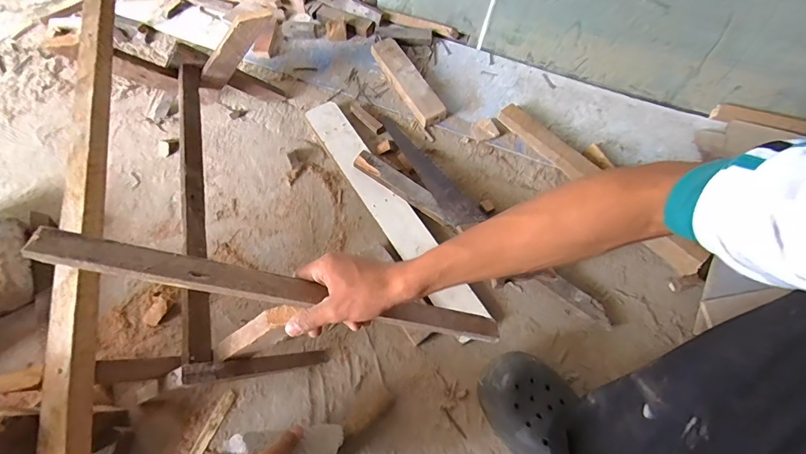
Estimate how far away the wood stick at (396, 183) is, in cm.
67.8
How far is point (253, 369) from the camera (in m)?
0.502
